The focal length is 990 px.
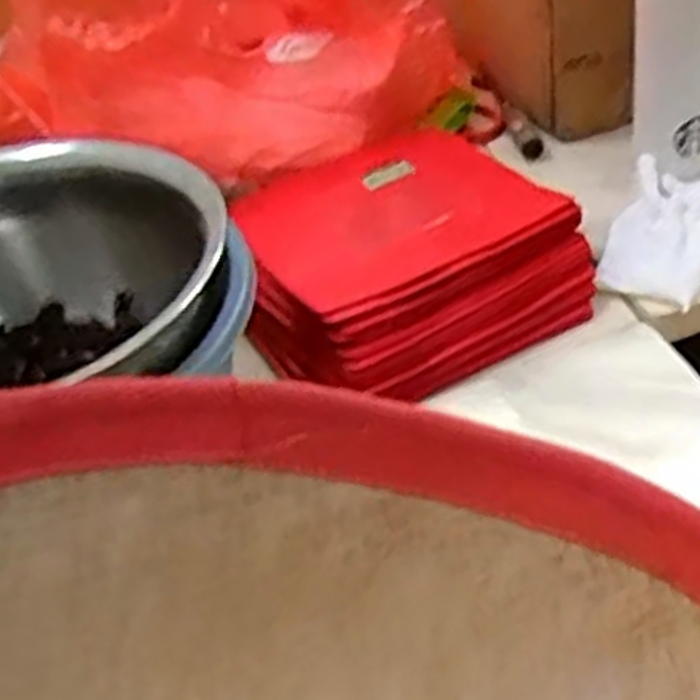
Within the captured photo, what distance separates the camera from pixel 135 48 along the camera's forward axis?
80.4 centimetres

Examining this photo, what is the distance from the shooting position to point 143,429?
1.683 feet

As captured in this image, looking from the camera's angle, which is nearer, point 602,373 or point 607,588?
point 607,588

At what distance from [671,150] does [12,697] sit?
2.151 feet

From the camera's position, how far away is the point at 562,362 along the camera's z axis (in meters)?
0.718

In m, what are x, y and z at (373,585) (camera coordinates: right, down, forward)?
(0.013, 0.121, 0.510)

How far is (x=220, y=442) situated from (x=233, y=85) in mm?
453

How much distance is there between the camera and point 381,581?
51.0cm

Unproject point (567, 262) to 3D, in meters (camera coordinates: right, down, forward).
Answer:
(0.168, -0.067, 0.750)

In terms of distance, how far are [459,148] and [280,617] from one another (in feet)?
1.786

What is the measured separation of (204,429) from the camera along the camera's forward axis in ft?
1.675

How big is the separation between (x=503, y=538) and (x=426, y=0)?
0.642m

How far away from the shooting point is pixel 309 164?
0.916 meters

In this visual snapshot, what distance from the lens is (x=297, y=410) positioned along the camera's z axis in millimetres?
504

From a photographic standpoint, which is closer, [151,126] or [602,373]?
[602,373]

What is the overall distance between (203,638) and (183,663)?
15 millimetres

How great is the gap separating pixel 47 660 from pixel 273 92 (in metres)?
0.537

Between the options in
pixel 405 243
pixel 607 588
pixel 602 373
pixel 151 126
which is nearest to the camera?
pixel 607 588

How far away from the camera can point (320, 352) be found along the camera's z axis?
0.685 m

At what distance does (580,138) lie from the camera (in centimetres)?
94.8

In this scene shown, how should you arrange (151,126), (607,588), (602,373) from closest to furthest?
(607,588)
(602,373)
(151,126)

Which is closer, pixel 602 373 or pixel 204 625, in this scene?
pixel 204 625

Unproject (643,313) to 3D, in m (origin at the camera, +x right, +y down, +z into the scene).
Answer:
(0.224, -0.028, 0.735)
